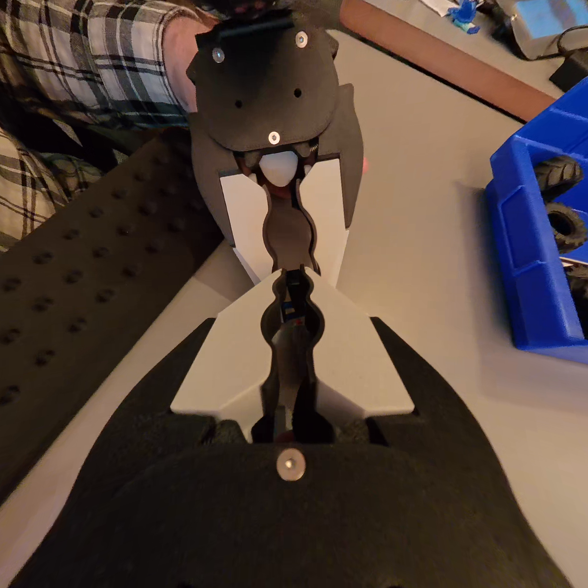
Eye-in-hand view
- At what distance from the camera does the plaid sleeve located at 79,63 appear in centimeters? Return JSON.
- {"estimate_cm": 19.4}
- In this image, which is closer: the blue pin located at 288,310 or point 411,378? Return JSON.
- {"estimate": "point 411,378"}
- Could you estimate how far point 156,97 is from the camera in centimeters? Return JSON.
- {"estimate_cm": 19.1}
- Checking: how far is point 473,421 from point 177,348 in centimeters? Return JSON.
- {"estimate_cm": 8.6}
